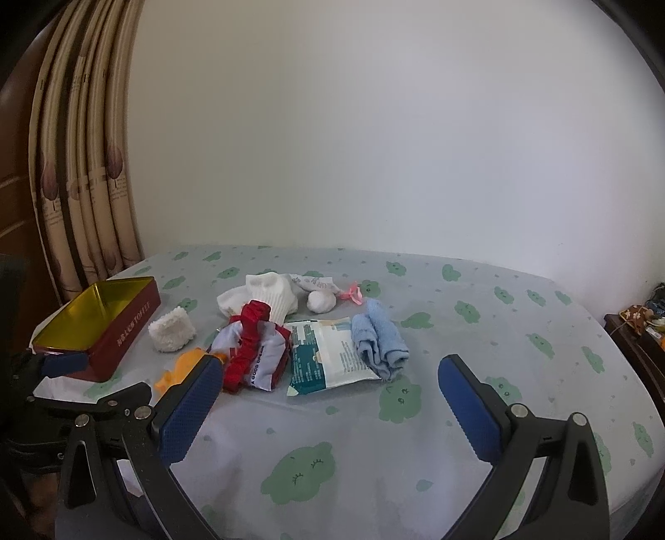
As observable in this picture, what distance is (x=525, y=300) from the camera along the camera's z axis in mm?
412

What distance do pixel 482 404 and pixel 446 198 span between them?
0.554 metres

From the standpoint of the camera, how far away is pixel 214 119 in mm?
541

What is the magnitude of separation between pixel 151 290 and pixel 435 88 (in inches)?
27.58

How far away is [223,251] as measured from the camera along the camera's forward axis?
65.2cm

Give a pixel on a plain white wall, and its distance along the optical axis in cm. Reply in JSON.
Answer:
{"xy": [374, 146], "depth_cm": 50.9}

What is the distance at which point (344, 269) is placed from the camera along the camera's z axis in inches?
21.24

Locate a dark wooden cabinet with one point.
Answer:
[640, 345]

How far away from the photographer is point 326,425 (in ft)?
0.713

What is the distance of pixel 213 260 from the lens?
0.601 meters

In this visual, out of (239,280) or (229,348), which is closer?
(229,348)

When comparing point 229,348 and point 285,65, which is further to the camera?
point 285,65

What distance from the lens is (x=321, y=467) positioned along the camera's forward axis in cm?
17.4

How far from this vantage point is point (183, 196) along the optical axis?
66.5cm

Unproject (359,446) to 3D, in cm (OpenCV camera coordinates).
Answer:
(2.3, 14.3, 19.4)

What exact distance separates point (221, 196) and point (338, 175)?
0.335m

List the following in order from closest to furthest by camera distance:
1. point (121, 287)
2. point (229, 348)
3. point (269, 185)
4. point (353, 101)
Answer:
point (229, 348) → point (121, 287) → point (353, 101) → point (269, 185)

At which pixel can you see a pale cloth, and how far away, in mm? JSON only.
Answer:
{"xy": [520, 332], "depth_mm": 321}

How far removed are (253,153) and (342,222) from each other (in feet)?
0.954

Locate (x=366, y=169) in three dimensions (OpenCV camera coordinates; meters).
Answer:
(0.076, -0.259, 0.539)
